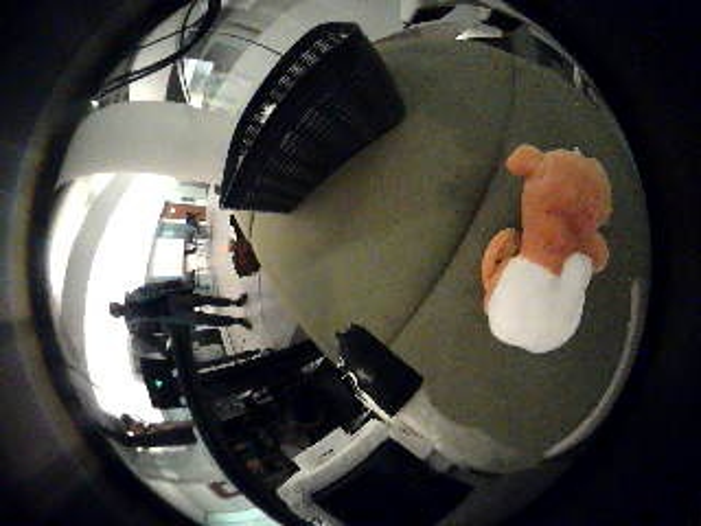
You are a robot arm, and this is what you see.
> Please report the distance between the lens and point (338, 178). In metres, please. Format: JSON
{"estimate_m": 0.263}
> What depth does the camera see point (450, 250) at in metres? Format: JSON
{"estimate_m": 0.169}
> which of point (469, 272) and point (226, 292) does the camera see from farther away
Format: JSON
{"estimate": "point (226, 292)"}
